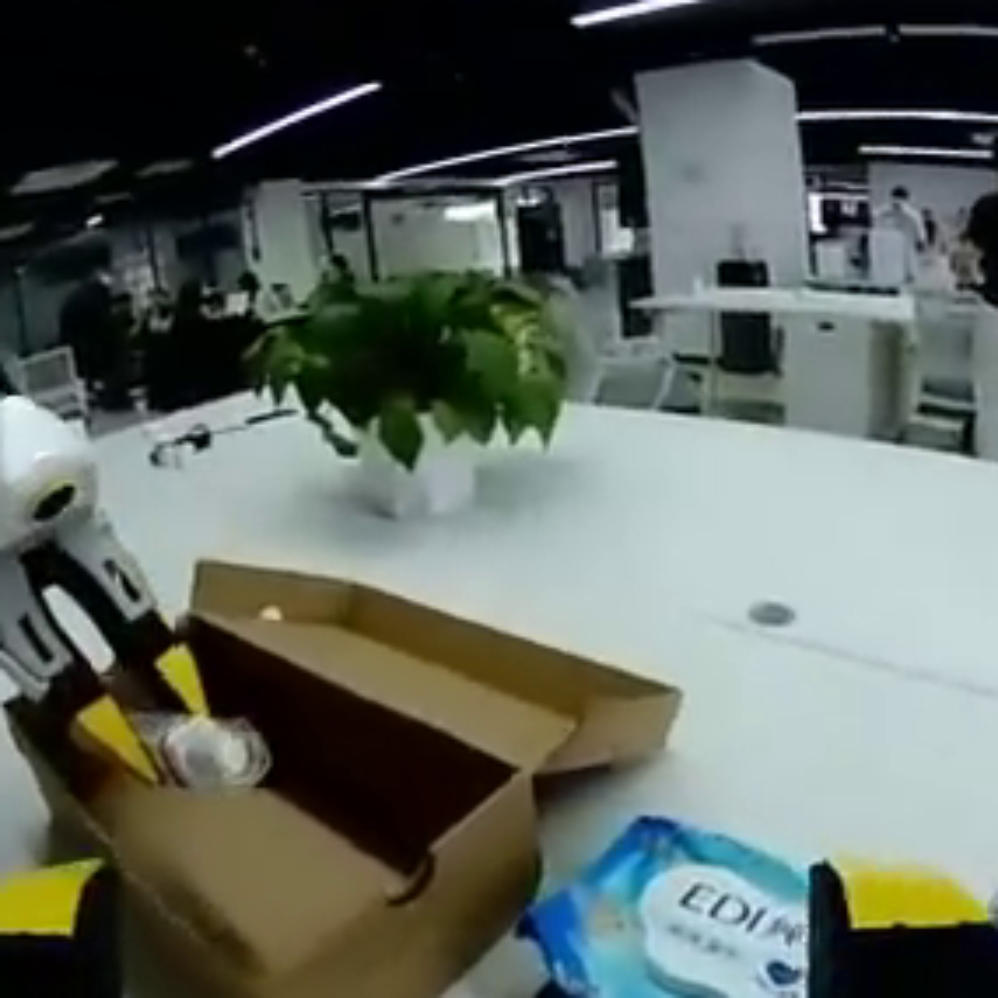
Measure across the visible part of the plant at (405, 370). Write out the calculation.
True size ~ 20.1 cm
Edges: (402, 278), (410, 467)
Apparent size = sqrt((410 - 402)**2 + (467 - 278)**2) = 189 px
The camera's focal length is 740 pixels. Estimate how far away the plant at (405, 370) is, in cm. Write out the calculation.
Distance = focal length * true size / apparent size = 740 * 20.1 / 189 = 78.7 cm
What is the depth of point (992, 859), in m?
0.296
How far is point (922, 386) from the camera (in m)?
2.622
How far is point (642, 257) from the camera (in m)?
5.573
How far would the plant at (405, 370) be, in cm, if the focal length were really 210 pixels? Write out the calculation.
Distance = focal length * true size / apparent size = 210 * 20.1 / 189 = 22.3 cm
